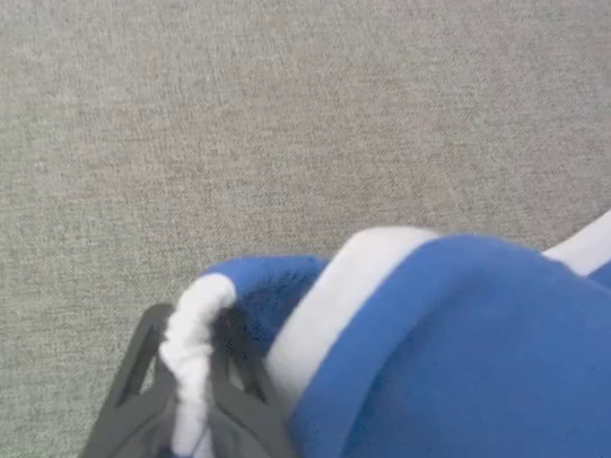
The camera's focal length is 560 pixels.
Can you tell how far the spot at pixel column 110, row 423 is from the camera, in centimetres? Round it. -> Roughly 7 cm.
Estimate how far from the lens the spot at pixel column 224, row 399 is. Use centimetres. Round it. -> Depth: 7 cm.
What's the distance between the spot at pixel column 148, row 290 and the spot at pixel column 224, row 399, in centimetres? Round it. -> Roughly 8 cm in a straight line.
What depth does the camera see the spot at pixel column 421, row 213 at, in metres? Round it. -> It's roughly 0.17 m from the lens.
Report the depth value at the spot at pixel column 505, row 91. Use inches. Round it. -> It's about 8 in away.
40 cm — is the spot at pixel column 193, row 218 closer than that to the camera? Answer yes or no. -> yes
